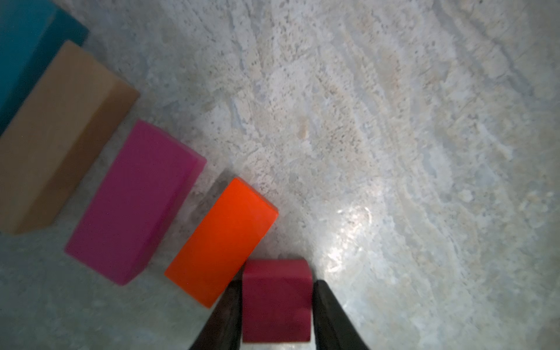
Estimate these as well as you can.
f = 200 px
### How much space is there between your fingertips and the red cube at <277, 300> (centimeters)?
1.4 cm

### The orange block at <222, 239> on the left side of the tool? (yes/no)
yes

